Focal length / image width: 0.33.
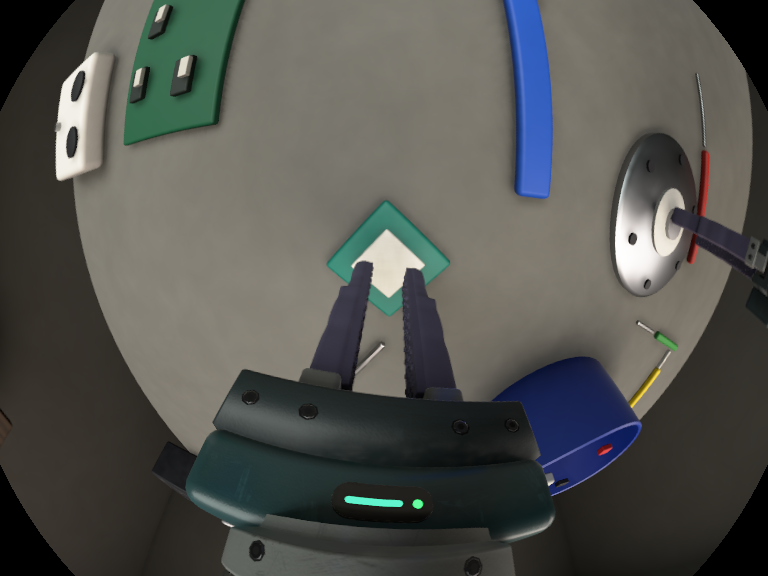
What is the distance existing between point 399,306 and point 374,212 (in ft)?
0.258

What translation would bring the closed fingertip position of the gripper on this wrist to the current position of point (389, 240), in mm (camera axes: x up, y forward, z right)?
(26, 12, 1)

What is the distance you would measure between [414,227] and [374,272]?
0.148 feet

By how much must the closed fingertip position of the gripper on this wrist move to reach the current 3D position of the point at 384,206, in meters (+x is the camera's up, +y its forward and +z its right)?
(0.049, 0.003, -0.002)

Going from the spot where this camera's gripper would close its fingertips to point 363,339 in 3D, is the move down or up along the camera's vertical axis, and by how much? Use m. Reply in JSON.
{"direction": "down", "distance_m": 0.056}

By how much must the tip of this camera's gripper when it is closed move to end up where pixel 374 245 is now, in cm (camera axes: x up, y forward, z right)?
(2.3, 1.4, -1.0)

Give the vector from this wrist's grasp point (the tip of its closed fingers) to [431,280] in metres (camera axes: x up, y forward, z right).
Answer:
(-0.002, 0.029, 0.034)

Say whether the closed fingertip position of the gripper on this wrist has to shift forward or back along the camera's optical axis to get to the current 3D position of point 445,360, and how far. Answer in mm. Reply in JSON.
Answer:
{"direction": "back", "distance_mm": 78}

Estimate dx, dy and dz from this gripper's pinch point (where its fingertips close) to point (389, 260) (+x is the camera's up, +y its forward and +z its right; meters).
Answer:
(0.012, 0.019, 0.001)

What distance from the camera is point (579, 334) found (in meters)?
0.226

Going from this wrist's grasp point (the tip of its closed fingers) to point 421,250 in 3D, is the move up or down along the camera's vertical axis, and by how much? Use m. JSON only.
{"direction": "up", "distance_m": 0.020}

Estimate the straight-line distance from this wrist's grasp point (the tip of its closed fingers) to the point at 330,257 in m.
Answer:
0.056

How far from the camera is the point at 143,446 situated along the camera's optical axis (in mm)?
1102

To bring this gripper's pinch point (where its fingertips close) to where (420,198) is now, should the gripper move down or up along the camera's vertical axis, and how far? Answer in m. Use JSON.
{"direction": "up", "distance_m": 0.056}

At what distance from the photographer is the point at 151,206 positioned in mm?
174

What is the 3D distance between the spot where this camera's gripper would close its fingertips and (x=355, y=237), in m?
0.040

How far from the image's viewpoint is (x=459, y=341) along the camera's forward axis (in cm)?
23.1

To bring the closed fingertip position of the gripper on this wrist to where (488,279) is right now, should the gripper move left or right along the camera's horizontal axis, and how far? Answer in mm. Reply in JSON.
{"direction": "right", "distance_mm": 84}

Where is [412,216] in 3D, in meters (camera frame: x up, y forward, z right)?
(0.052, 0.180, 0.021)

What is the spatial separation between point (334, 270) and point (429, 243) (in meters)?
0.075
